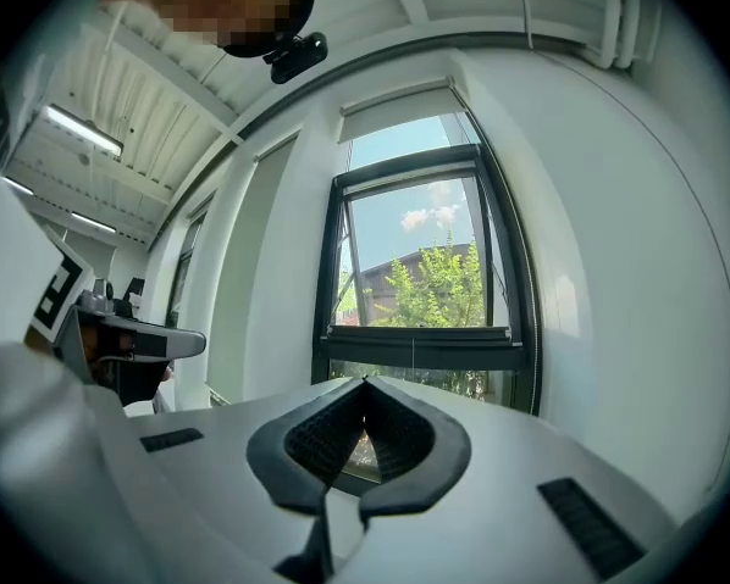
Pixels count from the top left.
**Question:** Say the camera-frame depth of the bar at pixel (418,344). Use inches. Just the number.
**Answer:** 22.2

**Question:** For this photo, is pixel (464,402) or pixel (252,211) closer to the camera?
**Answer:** pixel (464,402)

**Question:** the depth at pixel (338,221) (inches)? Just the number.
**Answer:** 32.2

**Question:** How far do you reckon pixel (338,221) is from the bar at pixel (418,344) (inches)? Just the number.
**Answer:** 24.8

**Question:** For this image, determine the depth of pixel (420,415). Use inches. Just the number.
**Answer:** 2.6

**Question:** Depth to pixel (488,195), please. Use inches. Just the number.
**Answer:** 21.8

